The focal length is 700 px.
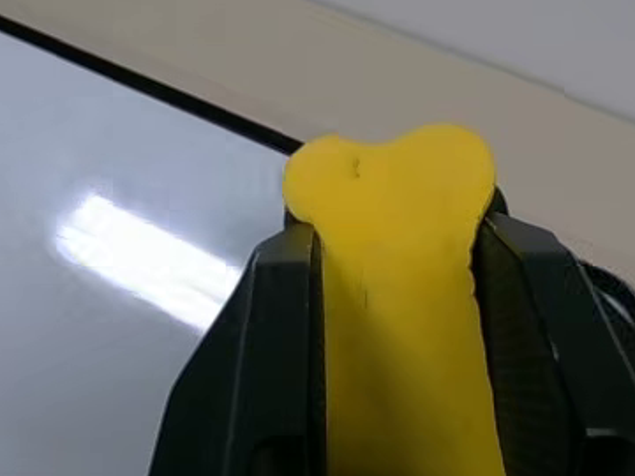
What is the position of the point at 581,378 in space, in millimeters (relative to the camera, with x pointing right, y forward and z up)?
(25, 66, -13)

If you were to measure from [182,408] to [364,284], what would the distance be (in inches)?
1.45

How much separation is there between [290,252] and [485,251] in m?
0.027

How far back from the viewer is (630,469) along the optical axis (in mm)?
63

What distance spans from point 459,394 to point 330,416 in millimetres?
17

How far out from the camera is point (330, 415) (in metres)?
0.095

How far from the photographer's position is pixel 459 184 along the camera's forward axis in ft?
0.328

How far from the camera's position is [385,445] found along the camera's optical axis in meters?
0.093

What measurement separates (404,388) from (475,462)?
1.3cm

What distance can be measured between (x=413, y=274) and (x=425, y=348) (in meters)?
0.010

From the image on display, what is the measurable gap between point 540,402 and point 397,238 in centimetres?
3.4

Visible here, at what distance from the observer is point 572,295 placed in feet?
0.243

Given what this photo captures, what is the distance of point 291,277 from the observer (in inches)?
3.20

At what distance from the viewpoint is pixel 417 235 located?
0.098m

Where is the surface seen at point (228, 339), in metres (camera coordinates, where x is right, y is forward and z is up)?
(-0.009, 0.073, -0.010)

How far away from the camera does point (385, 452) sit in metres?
0.092

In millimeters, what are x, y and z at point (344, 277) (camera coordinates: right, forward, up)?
(4, 98, -5)

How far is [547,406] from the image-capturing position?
6.9 cm
